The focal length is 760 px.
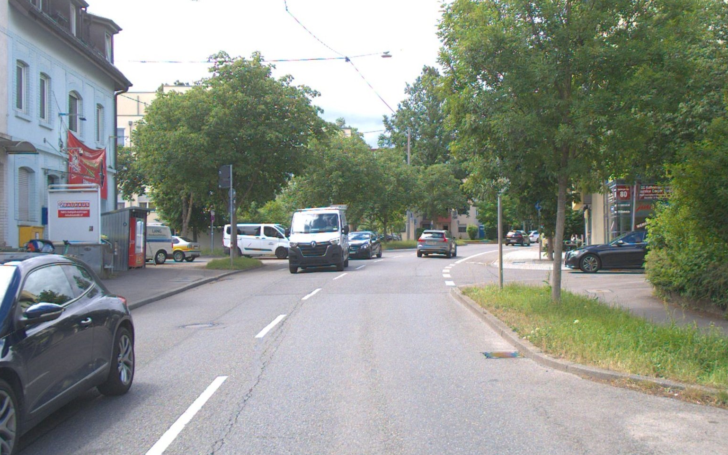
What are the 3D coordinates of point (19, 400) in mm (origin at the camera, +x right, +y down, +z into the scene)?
(-2401, 1146, 5351)

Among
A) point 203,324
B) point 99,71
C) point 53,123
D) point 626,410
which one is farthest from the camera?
point 99,71

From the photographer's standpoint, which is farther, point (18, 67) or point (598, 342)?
point (18, 67)

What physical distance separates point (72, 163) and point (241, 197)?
11208 mm

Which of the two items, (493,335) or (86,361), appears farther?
(493,335)

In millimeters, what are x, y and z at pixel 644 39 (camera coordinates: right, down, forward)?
(4565, -2919, 12392)

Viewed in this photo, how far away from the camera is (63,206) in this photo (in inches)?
960

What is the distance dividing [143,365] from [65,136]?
20.5m

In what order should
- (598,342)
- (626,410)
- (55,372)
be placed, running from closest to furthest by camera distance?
1. (55,372)
2. (626,410)
3. (598,342)

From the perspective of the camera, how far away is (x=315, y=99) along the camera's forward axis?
34265 millimetres

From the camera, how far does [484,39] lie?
11.6 meters

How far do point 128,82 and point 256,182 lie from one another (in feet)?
28.7

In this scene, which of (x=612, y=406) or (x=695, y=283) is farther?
(x=695, y=283)

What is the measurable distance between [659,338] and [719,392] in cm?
140

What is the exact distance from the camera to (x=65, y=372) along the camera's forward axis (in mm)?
6106

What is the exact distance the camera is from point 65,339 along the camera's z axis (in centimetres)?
608

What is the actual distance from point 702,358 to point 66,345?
20.1 ft

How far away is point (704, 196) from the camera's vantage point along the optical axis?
41.9 ft

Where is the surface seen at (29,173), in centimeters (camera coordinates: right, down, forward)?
(-1041, -160, 2394)

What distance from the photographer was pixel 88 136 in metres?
28.6

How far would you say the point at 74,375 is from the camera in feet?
20.4

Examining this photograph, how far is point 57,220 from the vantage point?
2437 cm

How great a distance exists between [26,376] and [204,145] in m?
28.0
